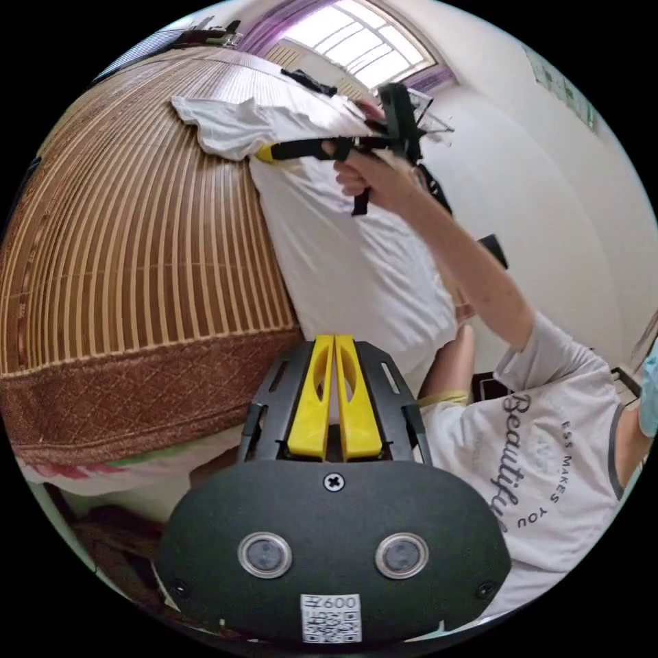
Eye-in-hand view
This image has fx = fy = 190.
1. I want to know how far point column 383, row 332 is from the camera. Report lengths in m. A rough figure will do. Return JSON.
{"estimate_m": 0.28}
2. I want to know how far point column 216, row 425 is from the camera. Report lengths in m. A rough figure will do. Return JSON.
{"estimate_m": 0.11}
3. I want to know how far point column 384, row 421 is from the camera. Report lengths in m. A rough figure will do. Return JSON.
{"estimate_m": 0.07}
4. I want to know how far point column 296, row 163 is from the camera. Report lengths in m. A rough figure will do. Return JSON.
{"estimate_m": 0.24}
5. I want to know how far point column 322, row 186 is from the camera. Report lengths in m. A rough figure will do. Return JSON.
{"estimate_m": 0.27}
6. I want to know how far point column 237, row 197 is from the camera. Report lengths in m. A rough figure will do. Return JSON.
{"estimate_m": 0.16}
